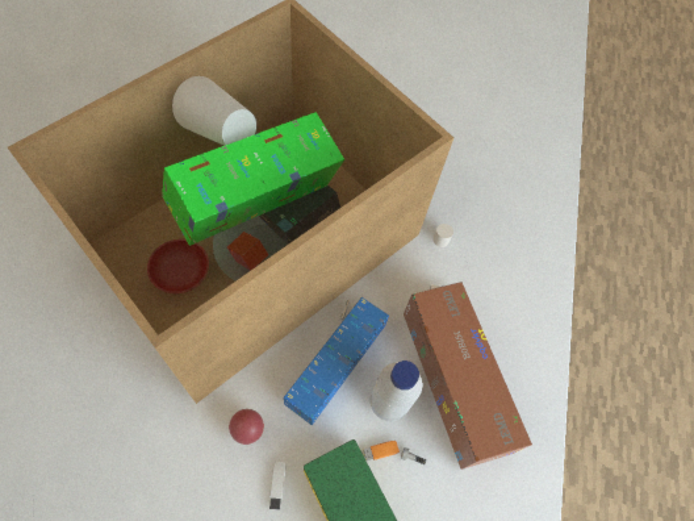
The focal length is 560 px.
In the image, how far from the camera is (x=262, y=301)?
23.86 inches

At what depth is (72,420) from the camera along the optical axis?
68.0cm

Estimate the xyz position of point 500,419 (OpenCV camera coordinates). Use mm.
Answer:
(178, 185, 651)

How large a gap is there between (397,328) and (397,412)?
0.456ft

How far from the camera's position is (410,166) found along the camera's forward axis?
625mm

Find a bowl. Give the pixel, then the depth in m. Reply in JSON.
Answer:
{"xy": [178, 266], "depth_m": 0.783}

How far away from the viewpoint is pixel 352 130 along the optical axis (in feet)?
2.62

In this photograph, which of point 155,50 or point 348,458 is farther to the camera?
point 155,50

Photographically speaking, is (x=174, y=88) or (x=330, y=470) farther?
(x=174, y=88)

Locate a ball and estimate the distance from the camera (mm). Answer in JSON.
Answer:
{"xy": [246, 426], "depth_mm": 651}

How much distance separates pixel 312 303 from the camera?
28.68 inches

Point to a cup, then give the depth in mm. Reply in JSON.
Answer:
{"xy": [212, 112], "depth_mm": 659}

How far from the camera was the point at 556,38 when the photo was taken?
1.06 m

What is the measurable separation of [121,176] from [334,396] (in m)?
0.41

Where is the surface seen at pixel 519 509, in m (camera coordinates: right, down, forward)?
(0.208, 0.301, 0.671)

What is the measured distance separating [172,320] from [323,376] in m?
0.23

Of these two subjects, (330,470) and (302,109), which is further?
(302,109)

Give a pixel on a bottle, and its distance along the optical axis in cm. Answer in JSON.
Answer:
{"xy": [396, 391], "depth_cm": 61.9}

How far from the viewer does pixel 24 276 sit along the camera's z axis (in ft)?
2.51

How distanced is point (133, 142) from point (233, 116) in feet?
0.52

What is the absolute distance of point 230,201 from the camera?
2.062ft
